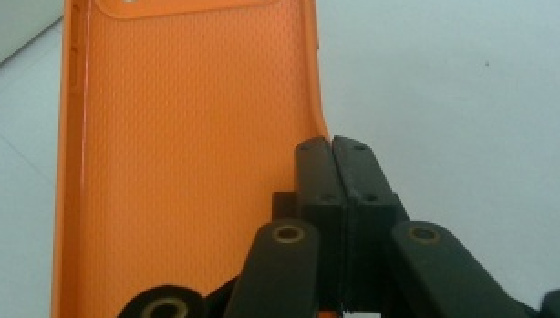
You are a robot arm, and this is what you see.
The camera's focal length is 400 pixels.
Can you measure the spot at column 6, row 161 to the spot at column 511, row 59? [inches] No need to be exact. About 14 inches.
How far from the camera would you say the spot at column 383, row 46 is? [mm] About 270 millimetres.
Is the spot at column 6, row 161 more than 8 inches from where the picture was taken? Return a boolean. True
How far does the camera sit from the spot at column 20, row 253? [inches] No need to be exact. About 10 inches.
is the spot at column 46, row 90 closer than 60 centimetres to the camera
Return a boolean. True
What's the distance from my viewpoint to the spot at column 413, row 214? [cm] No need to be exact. About 21 centimetres.
